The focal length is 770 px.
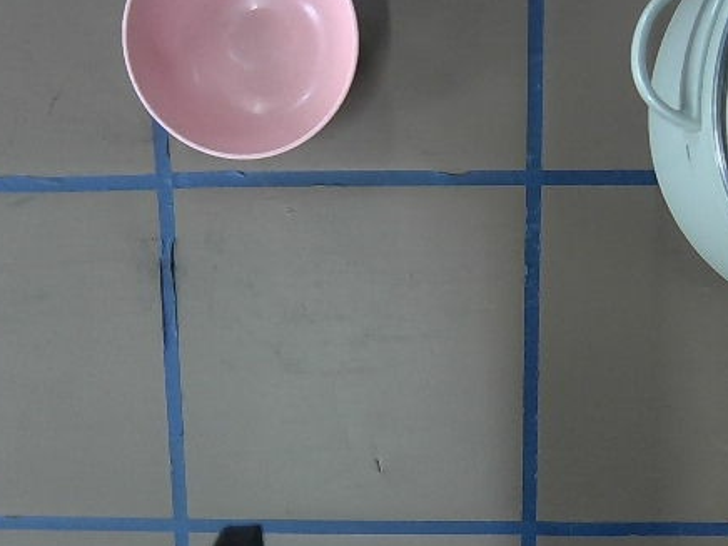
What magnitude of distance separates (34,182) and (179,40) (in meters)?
0.141

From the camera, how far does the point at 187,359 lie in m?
0.533

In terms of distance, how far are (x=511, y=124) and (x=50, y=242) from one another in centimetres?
31.2

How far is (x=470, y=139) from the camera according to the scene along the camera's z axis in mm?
487

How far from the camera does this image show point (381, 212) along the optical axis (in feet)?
1.645

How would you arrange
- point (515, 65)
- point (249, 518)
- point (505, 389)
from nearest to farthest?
point (515, 65)
point (505, 389)
point (249, 518)

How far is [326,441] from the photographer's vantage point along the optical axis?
0.529 meters

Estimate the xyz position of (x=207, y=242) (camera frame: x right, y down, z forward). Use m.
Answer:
(-0.102, -0.020, 0.519)

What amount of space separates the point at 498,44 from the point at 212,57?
0.178 meters

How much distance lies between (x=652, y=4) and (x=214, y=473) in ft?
1.322

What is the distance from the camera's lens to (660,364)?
492 mm

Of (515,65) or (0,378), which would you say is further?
(0,378)

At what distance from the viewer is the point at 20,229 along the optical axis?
1.750 ft

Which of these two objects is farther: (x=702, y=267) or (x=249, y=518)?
(x=249, y=518)

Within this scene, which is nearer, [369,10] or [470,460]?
[369,10]

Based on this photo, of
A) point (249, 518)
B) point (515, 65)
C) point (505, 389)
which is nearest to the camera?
point (515, 65)

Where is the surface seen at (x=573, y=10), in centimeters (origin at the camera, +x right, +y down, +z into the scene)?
(13.0, -16.3, 46.7)

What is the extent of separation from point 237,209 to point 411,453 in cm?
19.9

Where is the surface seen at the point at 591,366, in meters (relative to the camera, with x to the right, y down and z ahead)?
(0.150, 0.062, 0.498)

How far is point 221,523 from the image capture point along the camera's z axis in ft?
1.796

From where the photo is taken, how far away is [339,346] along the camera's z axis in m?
0.518

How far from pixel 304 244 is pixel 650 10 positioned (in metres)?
0.258

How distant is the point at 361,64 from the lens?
1.603ft
